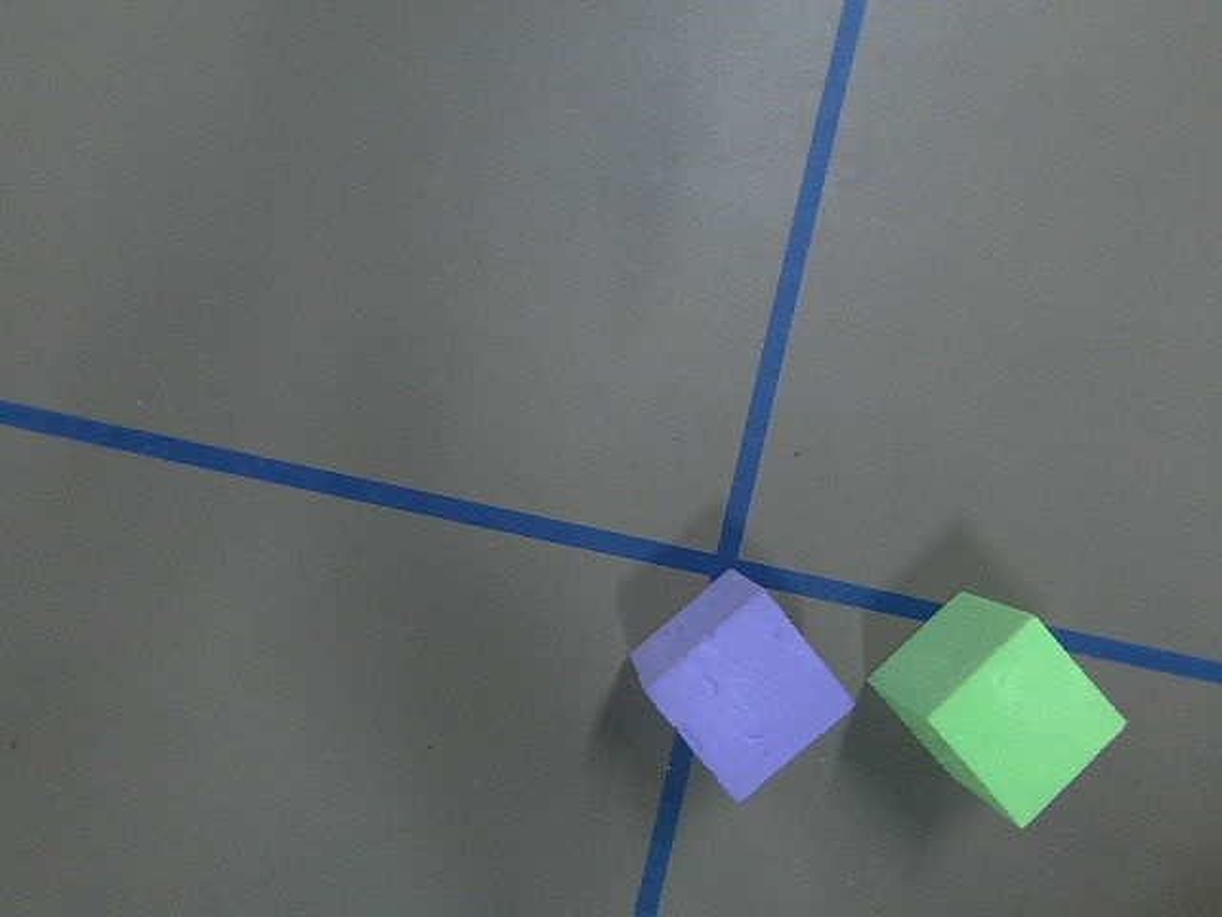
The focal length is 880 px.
How much is the width of the purple cube located at (728,669)? Report lengths in inches. Round it. -> 2
The purple cube located at (728,669) is how far from the camera? Report lengths in inches. Round it. -> 13
